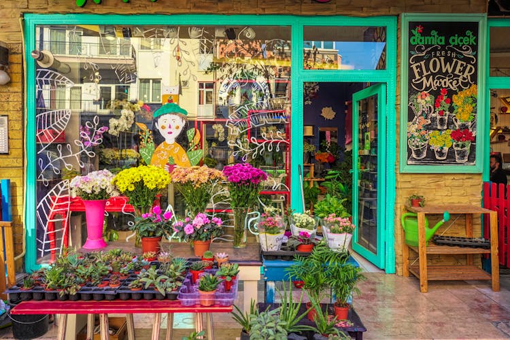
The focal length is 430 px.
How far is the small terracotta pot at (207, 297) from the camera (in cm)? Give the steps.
Endpoints: (207, 291), (207, 306)
True size: about 9.1 cm
Apparent size = 306 - 291 = 15 px
Distance from the camera = focal length * true size / apparent size = 430 * 9.1 / 15 = 260.9 cm
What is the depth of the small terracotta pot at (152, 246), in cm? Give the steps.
Endpoints: (141, 245), (160, 245)
True size: about 15.2 cm
Apparent size = 160 - 141 = 19 px
Distance from the camera = focal length * true size / apparent size = 430 * 15.2 / 19 = 344.0 cm
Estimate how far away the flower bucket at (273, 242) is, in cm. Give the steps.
Endpoints: (258, 235), (284, 235)
True size: about 20.5 cm
Apparent size = 284 - 258 = 26 px
Distance from the camera = focal length * true size / apparent size = 430 * 20.5 / 26 = 339.0 cm
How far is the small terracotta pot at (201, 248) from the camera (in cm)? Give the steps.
Endpoints: (192, 242), (211, 242)
True size: about 14.4 cm
Apparent size = 211 - 192 = 19 px
Distance from the camera = focal length * true size / apparent size = 430 * 14.4 / 19 = 325.9 cm
